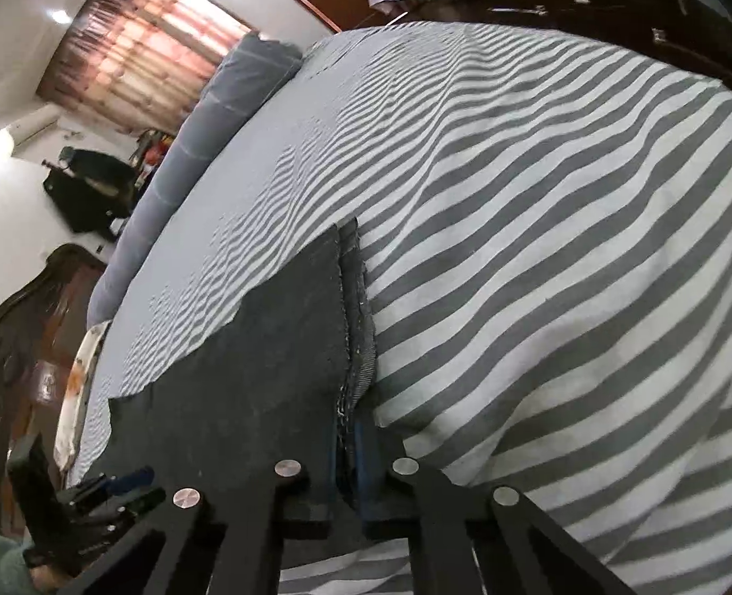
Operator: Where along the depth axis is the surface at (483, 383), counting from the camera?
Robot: 10.1 cm
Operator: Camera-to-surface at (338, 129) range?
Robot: 28.8 cm
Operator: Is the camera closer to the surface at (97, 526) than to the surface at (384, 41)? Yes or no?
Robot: yes
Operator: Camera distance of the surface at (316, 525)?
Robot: 6.0 cm
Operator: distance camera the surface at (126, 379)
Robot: 44.3 cm
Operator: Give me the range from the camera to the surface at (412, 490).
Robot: 6.8 cm
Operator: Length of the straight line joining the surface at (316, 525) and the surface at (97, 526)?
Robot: 24.1 cm
